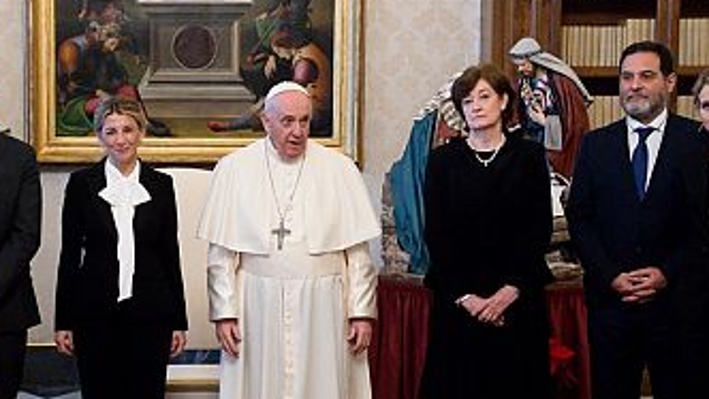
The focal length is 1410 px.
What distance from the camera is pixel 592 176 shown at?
5199mm

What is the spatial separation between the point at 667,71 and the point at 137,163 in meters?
1.90

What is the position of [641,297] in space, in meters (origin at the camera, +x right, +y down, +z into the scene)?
(0.99, 0.34, 4.96)

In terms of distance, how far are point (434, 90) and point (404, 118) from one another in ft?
0.80

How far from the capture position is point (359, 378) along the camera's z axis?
5063mm

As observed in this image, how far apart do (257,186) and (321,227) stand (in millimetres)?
272

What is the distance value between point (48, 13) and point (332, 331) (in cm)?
415

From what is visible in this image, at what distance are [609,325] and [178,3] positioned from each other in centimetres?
424

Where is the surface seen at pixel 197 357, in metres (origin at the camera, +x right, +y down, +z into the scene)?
(-0.74, 0.74, 6.59)

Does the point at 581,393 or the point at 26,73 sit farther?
the point at 26,73

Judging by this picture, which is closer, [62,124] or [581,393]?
[581,393]

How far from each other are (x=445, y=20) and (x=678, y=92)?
143 cm

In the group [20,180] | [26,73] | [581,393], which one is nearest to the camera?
[20,180]

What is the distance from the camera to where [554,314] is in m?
6.99

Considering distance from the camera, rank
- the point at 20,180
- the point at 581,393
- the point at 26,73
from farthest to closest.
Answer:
the point at 26,73, the point at 581,393, the point at 20,180

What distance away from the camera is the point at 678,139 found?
504cm

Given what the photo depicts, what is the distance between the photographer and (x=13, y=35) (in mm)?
8420

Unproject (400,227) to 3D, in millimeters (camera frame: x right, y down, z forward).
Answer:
(230, 141, 7182)

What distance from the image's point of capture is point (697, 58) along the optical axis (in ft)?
27.6

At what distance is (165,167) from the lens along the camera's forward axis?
8.42 metres

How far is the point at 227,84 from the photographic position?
8.55m

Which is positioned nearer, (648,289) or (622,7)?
(648,289)

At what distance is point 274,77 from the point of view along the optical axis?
855 centimetres
